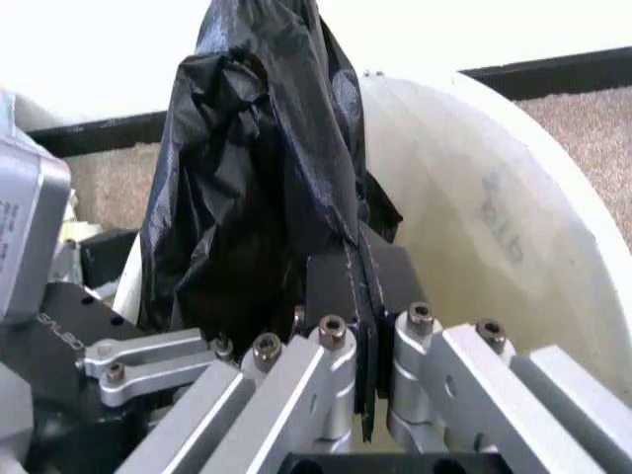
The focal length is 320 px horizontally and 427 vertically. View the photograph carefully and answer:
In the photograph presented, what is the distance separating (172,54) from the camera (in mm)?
444

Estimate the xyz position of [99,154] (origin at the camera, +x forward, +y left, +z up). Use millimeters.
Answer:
(569, 376, 114)

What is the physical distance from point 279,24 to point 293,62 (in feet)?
0.063

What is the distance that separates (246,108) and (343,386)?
11.2 cm

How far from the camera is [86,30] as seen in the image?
1.366ft

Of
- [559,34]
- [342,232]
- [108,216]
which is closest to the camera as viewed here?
[342,232]

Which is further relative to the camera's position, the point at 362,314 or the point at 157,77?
the point at 157,77

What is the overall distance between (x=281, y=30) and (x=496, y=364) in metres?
0.130

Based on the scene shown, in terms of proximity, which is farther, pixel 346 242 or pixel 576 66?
pixel 576 66

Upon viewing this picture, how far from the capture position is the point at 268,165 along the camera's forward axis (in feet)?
0.514

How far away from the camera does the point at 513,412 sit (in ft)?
0.200

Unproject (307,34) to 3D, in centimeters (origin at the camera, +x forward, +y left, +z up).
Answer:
(14.0, 0.1, 6.7)

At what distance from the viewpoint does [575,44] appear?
1.358ft

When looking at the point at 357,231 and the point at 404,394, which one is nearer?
the point at 404,394

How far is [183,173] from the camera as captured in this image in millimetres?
157

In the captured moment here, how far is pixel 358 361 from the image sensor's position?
0.320 feet

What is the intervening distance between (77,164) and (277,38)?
585 mm

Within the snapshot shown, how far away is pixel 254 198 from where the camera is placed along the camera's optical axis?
0.520 feet

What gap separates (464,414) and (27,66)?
24.68 inches

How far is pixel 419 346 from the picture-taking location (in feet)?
0.287

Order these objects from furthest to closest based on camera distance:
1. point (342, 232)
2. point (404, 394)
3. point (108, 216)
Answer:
point (108, 216) → point (342, 232) → point (404, 394)

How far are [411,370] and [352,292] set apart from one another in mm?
26

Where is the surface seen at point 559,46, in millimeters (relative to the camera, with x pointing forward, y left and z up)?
(418, -330, 192)
